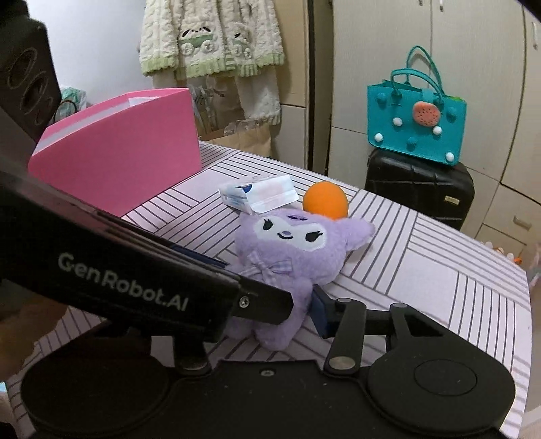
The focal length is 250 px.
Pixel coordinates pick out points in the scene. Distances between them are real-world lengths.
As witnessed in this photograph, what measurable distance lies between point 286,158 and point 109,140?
3.700ft

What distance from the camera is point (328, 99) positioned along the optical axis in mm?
1063

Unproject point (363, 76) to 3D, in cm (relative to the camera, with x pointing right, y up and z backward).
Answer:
(33.9, 55.4, -70.6)

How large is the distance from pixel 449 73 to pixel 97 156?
92.8 centimetres

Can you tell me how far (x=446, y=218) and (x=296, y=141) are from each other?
788 mm

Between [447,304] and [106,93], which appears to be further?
[106,93]

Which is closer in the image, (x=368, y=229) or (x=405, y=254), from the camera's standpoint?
(x=368, y=229)

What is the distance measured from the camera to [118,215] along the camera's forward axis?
9.52 inches

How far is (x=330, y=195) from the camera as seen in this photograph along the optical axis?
19.4 cm

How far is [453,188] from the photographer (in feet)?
1.828

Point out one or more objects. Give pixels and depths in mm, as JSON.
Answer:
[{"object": "black suitcase", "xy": [418, 186], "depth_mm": 619}, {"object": "open pink box", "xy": [118, 152], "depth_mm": 213}, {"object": "plush", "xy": [287, 243], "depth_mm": 148}, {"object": "teal felt bag", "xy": [418, 125], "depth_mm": 564}]

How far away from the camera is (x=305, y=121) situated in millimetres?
1075

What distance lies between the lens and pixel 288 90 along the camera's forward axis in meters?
1.025

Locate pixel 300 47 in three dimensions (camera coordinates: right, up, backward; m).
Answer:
(0.146, 0.799, -0.851)

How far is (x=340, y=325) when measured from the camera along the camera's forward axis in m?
0.080

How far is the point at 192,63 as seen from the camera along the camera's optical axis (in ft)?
2.290

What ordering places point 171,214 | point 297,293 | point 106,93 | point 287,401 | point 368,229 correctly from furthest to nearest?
point 106,93 → point 171,214 → point 368,229 → point 297,293 → point 287,401

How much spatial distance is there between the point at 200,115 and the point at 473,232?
58.43 inches
